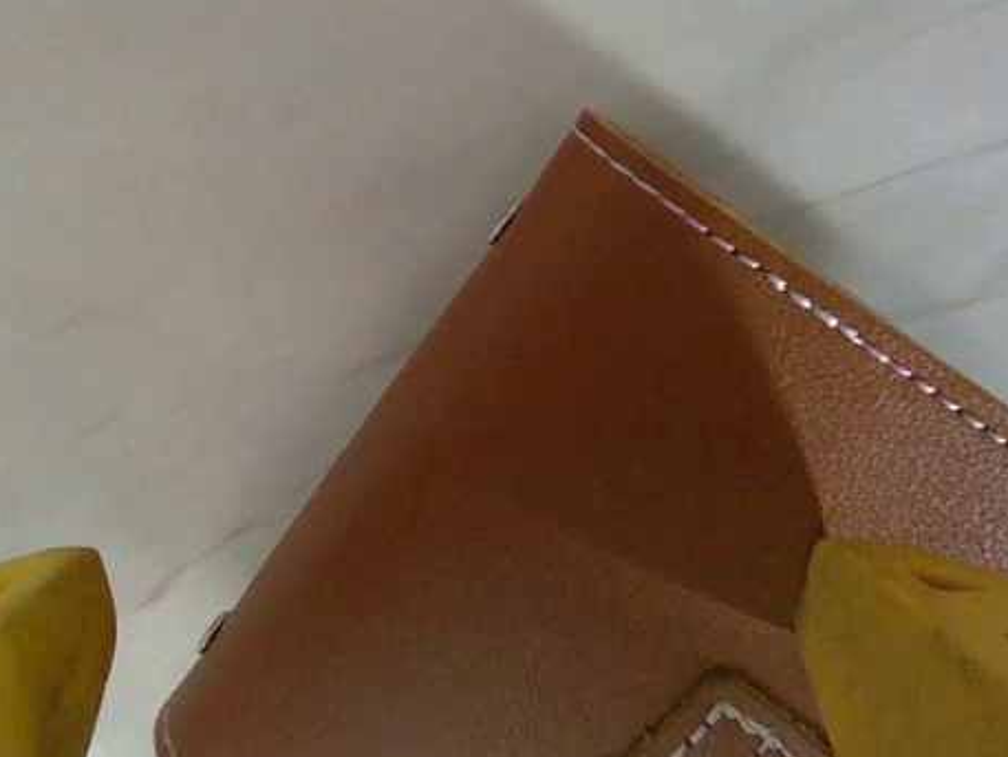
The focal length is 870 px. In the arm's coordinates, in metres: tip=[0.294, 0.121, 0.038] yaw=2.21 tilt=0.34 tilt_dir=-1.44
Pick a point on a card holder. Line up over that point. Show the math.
Card holder: pixel (629, 484)
Where the gripper would land: (476, 548)
Gap right in the picture ≈ 0.016 m
Gap up in the picture ≈ 0.010 m
Picture right, in the arm's axes = (cos(yaw), sin(yaw)) = (cos(2.21), sin(2.21)) = (-0.597, 0.803)
Picture up, in the arm's axes = (-sin(yaw), cos(yaw)) = (-0.803, -0.597)
Move = gap right × picture right + gap up × picture up = 0.016 × (-0.597, 0.803) + 0.010 × (-0.803, -0.597) = (-0.018, 0.007) m
Target = tip + move = (0.294, 0.121) + (-0.018, 0.007) = (0.276, 0.128) m
Distance to move = √((-0.018)² + 0.007²) = 0.019 m
Lined up before the move (within 0.02 m)? 0.019 < 0.02, so yes
